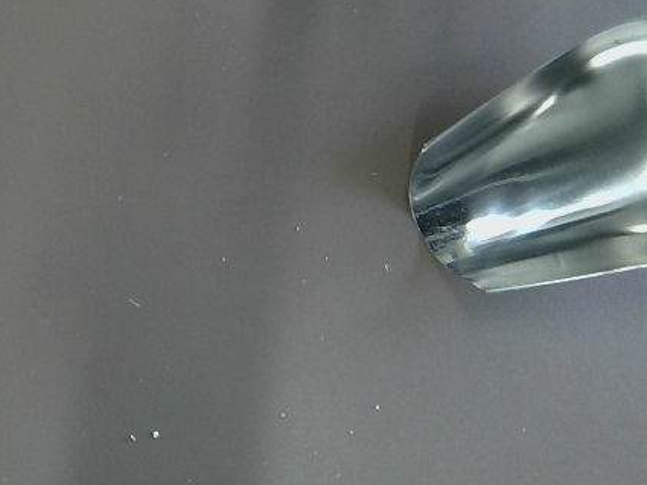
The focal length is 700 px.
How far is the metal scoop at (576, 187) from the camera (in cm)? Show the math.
Physical span ≈ 9.4 cm
Edge pixels: (555, 58), (591, 276)
Apparent span = √((591 - 555)² + (276 - 58)²) = 221 px
Depth = focal length · physical span / apparent span = 700 · 9.4 / 221 = 29.8 cm
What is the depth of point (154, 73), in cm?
33.8
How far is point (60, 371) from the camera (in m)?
0.33
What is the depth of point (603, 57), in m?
0.29
